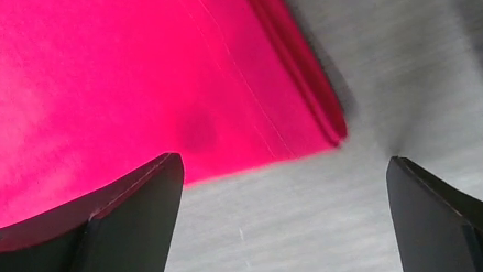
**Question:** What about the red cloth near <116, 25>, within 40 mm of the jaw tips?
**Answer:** No.

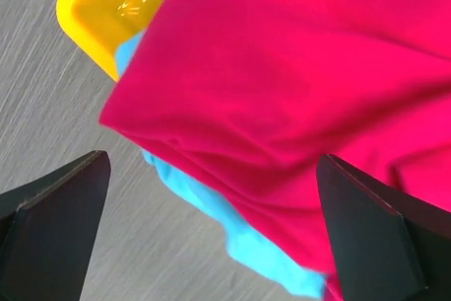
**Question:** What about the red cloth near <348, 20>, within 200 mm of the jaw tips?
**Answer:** Yes.

